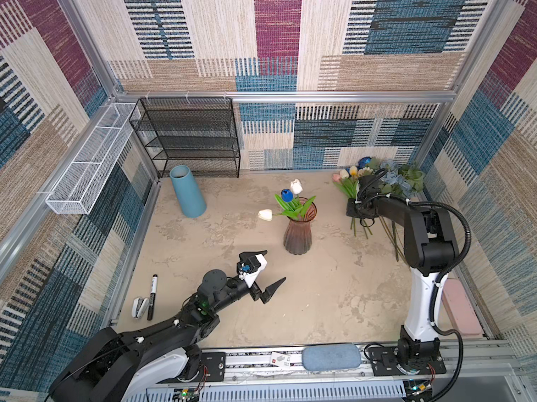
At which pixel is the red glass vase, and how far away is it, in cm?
(297, 240), 102.9 cm
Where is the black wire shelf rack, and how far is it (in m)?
(197, 136), 1.127 m
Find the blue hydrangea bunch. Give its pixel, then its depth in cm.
(397, 178), 108.3 cm
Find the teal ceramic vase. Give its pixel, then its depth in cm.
(193, 204), 105.0 cm
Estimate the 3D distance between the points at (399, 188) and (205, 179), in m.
0.82
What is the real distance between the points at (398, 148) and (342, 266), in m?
0.62
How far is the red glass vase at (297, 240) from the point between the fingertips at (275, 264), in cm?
26.5
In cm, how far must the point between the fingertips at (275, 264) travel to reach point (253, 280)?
10.9
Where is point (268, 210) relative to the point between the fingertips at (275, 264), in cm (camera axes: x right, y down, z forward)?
-2.1, -15.8, 1.1
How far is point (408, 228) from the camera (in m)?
0.60
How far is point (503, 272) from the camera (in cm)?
79.7
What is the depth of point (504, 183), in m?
0.79
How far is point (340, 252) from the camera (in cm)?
98.3
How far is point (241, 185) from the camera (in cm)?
118.8
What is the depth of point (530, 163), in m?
0.70
